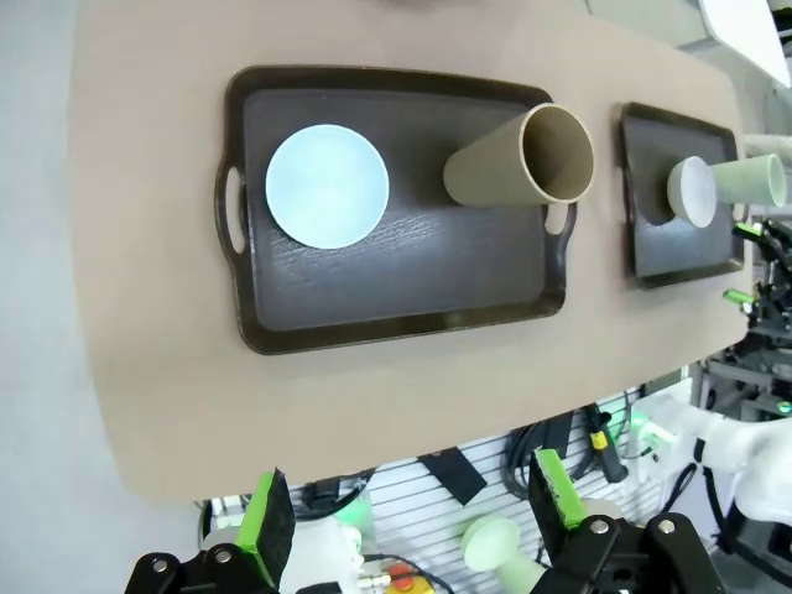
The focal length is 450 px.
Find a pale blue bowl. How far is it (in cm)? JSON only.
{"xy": [328, 186], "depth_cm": 41.2}
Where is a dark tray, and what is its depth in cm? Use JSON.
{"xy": [441, 265], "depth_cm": 50.0}
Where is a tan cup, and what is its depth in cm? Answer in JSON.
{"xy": [535, 147], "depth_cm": 42.2}
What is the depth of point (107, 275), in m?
0.383
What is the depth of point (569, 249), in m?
0.569
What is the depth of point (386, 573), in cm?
63.9
